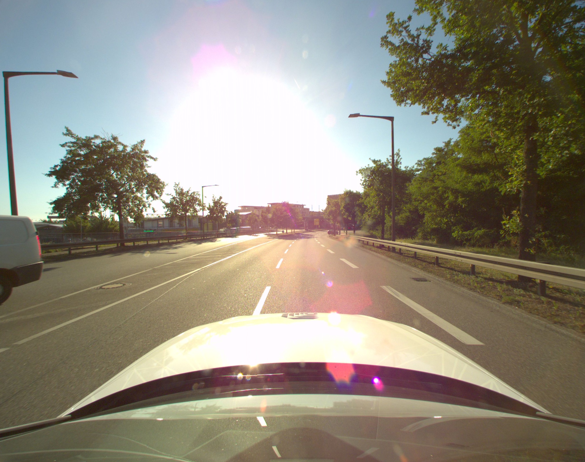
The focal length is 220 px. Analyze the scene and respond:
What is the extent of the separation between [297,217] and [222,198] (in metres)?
36.1

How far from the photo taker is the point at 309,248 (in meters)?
18.7

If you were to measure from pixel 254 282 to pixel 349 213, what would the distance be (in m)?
24.9

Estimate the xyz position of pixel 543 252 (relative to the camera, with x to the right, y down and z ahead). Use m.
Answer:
(12.46, 1.15, 11.06)

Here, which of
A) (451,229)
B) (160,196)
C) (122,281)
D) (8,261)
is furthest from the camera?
(160,196)

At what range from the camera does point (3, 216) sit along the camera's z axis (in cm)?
524

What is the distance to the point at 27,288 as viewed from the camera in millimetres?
5117

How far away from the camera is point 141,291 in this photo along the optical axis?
224 inches

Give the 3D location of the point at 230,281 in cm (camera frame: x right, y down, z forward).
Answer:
(-201, 156, 672)

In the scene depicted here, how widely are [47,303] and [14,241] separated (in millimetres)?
1591

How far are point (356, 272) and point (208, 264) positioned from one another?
22.2 ft

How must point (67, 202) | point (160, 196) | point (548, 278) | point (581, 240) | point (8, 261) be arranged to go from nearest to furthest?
point (548, 278)
point (8, 261)
point (581, 240)
point (67, 202)
point (160, 196)

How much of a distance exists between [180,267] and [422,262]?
1017cm

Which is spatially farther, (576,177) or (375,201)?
(375,201)

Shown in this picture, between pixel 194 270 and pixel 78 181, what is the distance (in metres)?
17.0

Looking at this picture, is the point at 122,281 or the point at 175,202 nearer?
the point at 122,281

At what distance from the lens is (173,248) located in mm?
19490

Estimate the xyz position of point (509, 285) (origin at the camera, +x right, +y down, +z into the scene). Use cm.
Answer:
(492, 128, 506)

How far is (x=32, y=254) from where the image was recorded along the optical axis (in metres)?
5.24

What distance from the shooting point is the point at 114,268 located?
9084 mm

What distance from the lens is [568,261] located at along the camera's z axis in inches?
319

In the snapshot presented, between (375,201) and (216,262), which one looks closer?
(216,262)

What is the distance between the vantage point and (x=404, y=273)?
778cm
